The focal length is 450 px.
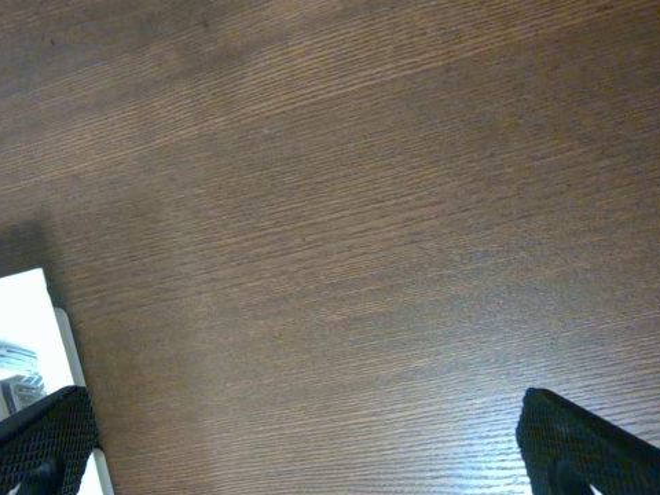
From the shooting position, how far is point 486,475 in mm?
287

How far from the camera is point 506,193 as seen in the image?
27.9 centimetres

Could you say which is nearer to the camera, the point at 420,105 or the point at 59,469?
the point at 59,469

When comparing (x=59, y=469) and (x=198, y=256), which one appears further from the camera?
(x=198, y=256)

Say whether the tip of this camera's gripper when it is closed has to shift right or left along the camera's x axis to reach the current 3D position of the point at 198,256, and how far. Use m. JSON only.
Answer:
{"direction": "left", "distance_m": 0.082}

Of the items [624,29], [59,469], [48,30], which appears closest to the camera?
[59,469]

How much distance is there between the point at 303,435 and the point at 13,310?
0.649 ft

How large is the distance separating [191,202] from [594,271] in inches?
10.09

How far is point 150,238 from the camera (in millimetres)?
297

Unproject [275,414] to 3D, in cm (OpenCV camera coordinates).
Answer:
(-3.6, 11.1, 29.5)

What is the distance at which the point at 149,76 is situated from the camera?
29.3 centimetres

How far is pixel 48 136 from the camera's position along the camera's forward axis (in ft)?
0.984

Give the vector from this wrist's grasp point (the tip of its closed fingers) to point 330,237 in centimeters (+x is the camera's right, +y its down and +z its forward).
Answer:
(0.6, -4.1, 19.4)

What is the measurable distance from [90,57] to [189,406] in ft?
0.822

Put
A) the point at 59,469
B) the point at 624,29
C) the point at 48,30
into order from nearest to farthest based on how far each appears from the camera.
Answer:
the point at 59,469 < the point at 624,29 < the point at 48,30

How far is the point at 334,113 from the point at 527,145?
119 mm

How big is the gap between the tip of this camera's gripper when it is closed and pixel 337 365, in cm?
20.1

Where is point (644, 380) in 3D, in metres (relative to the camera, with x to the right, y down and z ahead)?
(0.188, 0.079, 0.278)

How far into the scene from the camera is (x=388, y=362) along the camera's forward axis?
289 mm

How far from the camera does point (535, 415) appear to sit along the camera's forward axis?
9.1 cm

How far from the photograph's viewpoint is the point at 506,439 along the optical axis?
0.285 meters

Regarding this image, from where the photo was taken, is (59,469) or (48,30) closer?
(59,469)

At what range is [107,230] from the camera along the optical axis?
299 mm

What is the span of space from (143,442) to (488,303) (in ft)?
0.823

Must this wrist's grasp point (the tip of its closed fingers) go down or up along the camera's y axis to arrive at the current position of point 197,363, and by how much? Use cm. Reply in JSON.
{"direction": "down", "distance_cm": 4.4}

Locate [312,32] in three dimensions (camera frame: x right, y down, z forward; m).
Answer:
(-0.011, -0.138, 0.284)

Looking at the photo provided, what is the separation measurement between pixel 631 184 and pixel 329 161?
0.181 metres
